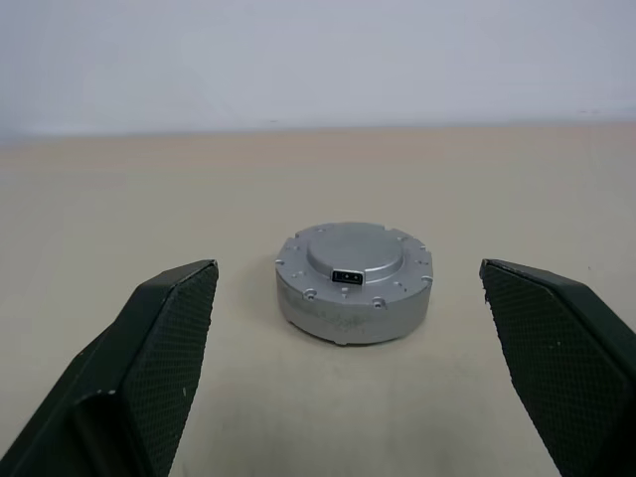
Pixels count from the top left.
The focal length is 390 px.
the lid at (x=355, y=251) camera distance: 22.0 cm
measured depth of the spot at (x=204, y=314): 9.1 cm
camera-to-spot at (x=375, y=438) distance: 15.9 cm
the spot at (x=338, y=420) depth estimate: 16.9 cm
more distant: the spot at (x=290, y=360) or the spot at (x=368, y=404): the spot at (x=290, y=360)
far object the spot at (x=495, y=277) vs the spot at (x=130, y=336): the spot at (x=495, y=277)
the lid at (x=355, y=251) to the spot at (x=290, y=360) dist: 6.8 cm
